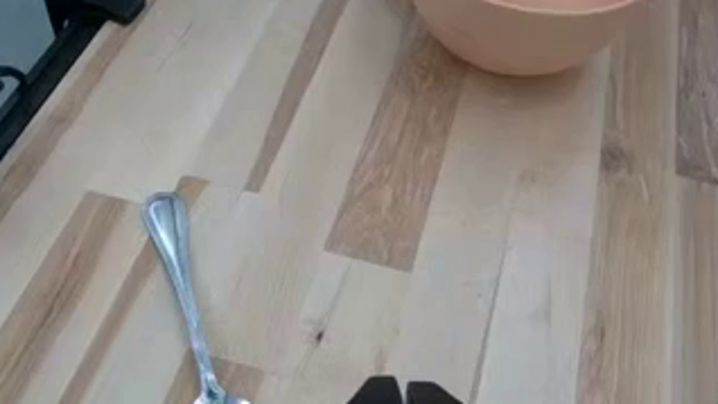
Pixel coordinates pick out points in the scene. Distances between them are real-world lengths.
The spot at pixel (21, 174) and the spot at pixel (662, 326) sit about 34.3 centimeters from each other.
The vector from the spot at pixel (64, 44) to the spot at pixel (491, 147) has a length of 27.2 centimeters.
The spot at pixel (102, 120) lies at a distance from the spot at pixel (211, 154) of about 6.9 centimeters.
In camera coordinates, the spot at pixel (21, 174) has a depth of 39.3 centimeters.
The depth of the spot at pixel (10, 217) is 37.4 centimeters.
